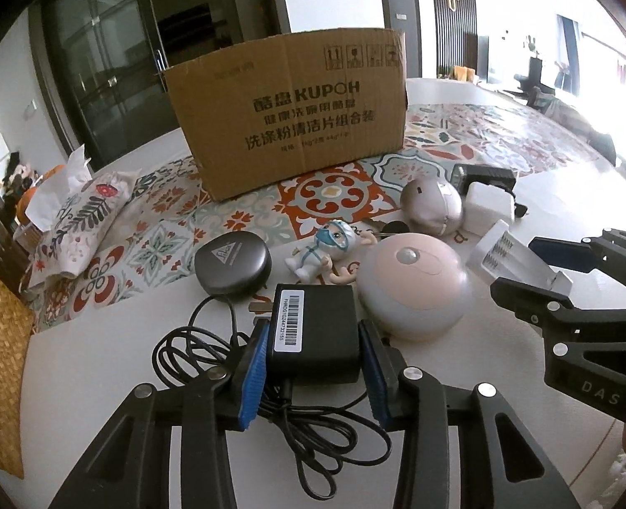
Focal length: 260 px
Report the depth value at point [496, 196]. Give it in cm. ~17 centimetres
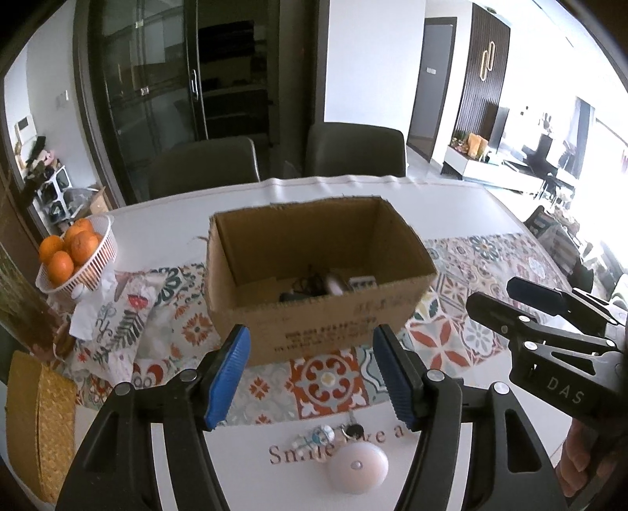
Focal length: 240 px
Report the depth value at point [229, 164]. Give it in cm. ~63 centimetres
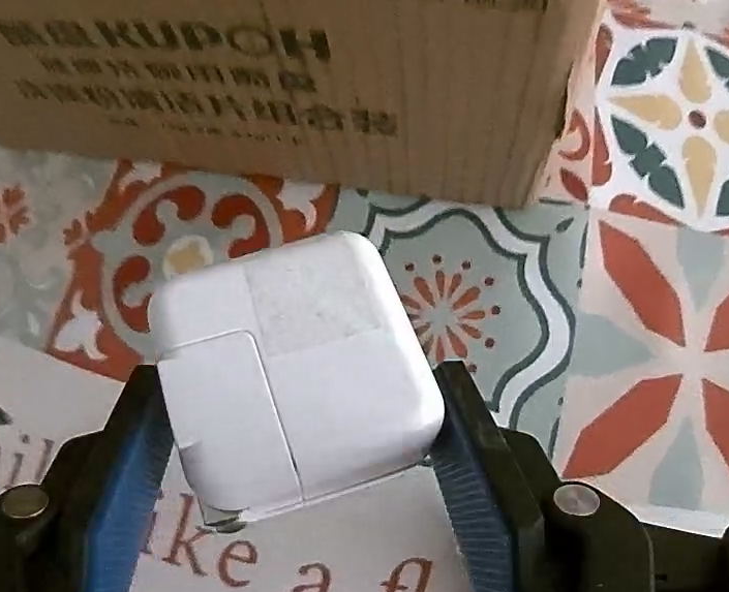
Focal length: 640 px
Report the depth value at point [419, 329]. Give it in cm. ~21 centimetres
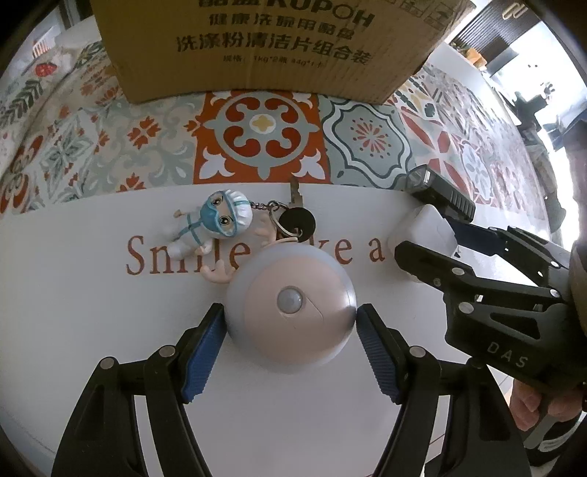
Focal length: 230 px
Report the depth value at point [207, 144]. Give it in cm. ~14 centimetres
